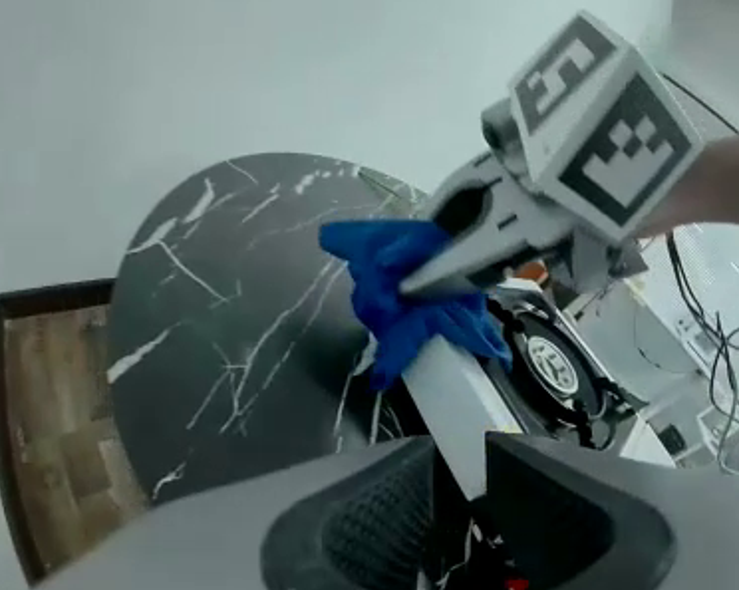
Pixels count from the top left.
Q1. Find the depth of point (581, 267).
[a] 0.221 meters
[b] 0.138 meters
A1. b

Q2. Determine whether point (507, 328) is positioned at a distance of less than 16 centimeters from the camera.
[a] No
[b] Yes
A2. a

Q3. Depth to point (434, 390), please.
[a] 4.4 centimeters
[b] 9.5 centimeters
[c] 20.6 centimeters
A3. c

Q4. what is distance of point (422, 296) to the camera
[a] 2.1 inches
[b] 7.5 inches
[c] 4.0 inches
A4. b

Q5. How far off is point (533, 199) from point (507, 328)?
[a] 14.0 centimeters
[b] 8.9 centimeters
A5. a

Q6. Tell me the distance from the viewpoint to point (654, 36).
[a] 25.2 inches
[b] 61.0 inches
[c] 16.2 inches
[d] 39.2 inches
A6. d

